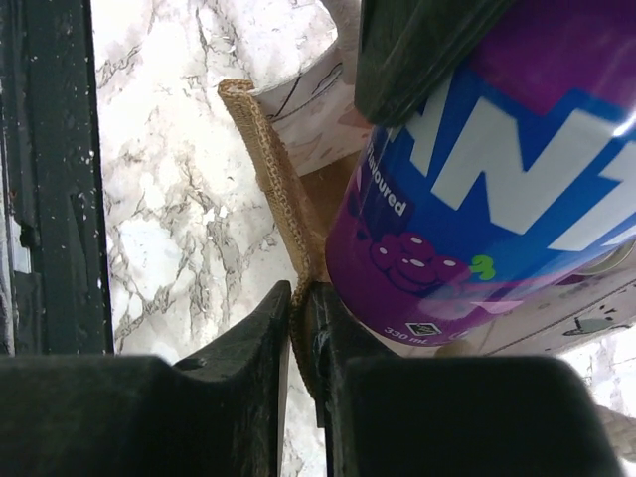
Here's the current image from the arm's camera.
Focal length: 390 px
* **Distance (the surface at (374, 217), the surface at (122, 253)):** 23.0 cm
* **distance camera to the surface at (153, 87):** 28.0 cm
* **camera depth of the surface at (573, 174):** 6.1 cm
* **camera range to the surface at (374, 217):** 10.3 cm
